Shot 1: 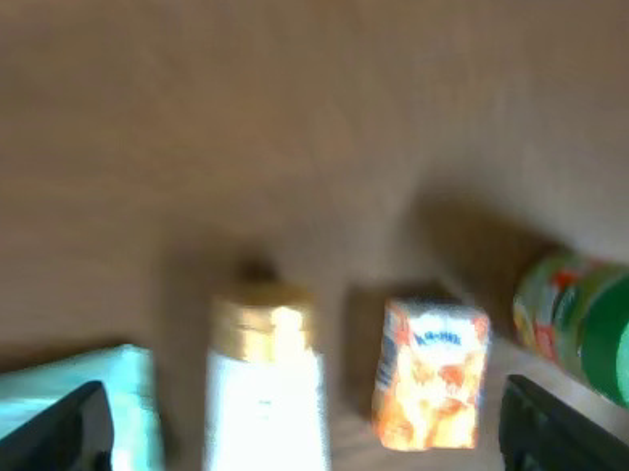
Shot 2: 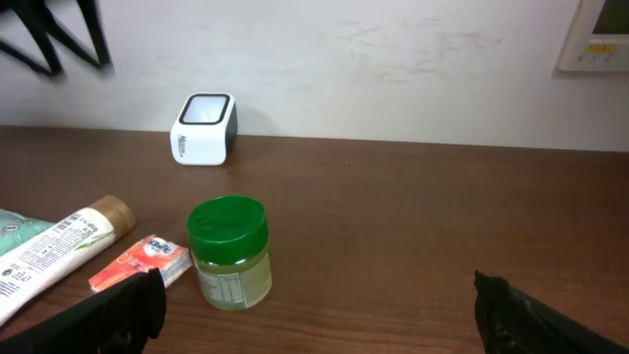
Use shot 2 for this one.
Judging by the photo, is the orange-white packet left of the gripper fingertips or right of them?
Left.
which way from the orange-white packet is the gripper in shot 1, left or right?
Left.
